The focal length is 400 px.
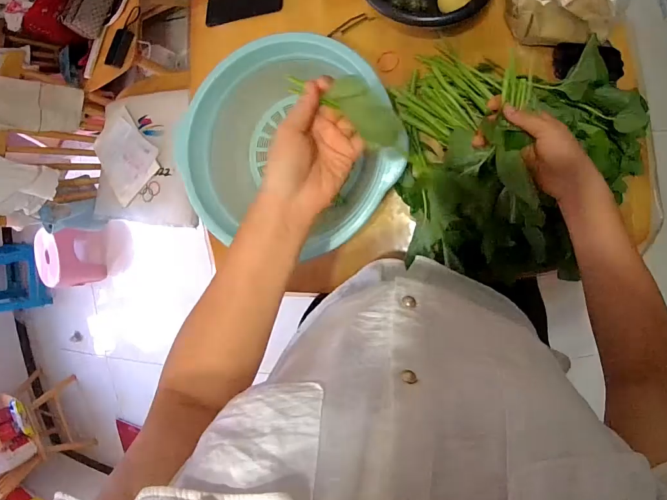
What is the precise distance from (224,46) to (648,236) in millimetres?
802

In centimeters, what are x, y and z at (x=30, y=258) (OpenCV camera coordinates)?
(-175.3, 7.6, 179.7)

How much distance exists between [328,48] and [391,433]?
0.454 m

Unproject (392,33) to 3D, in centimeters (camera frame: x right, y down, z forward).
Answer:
(8.9, -34.3, 55.9)

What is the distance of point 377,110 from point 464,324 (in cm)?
18.1

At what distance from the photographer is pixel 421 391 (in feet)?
0.691

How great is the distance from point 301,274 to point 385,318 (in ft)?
1.178

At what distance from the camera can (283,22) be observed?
600 millimetres

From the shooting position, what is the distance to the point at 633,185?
0.474 meters

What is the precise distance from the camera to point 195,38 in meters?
0.648

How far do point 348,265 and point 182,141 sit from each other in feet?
1.051

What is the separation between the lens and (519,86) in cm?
36.7

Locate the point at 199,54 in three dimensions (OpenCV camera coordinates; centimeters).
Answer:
(-25.7, -35.9, 64.6)

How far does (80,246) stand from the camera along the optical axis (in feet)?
5.459

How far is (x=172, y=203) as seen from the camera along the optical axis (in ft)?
3.425

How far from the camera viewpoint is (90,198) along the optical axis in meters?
1.086

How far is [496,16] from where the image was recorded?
20.12 inches

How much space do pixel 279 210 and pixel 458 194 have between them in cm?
17.5
